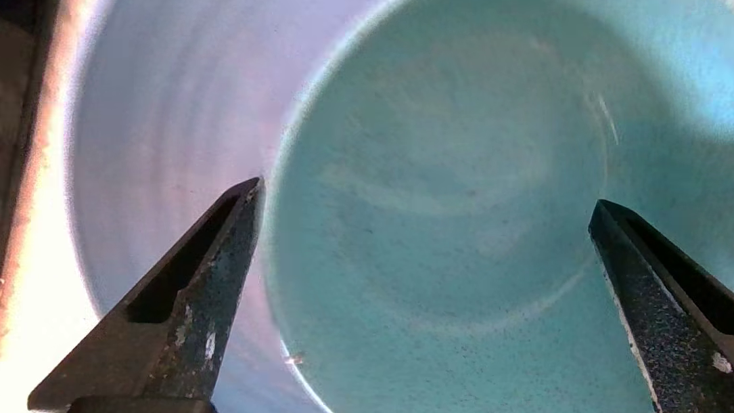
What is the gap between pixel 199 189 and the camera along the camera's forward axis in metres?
0.13

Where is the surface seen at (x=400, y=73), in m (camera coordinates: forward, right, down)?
(0.124, 0.009, -0.037)

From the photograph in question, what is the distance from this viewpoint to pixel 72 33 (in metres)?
0.12

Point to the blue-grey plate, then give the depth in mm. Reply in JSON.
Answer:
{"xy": [157, 106], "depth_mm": 125}

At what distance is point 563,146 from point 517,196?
21 millimetres

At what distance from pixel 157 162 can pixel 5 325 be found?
0.07 metres

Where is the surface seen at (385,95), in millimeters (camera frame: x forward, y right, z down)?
(125, 6, -31)

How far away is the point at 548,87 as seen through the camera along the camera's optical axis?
0.425 ft

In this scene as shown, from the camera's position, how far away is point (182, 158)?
0.427 ft

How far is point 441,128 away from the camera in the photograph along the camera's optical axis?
0.427 ft

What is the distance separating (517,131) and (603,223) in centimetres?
3.9

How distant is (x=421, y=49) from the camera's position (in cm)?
12.2

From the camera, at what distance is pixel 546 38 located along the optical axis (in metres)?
0.12

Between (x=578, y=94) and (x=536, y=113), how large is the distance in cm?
1.4

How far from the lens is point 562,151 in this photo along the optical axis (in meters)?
0.14
